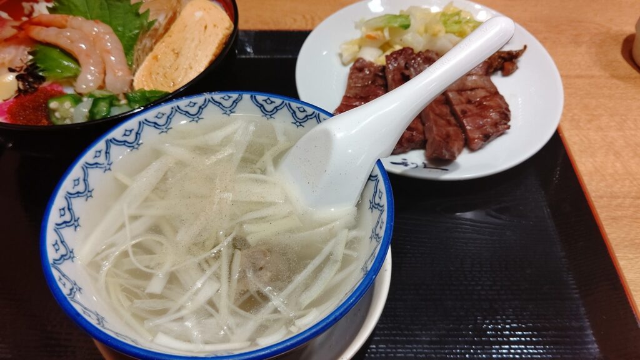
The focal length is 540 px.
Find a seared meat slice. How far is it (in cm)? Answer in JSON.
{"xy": [437, 117], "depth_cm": 32.3}
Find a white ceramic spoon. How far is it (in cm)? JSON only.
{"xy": [378, 125], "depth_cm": 21.8}
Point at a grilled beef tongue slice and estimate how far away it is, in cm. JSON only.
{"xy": [362, 84], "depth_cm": 35.3}
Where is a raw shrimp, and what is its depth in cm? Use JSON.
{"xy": [102, 45], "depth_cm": 30.6}
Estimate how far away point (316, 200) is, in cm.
22.5
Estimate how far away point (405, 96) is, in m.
0.220
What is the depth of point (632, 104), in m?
0.343
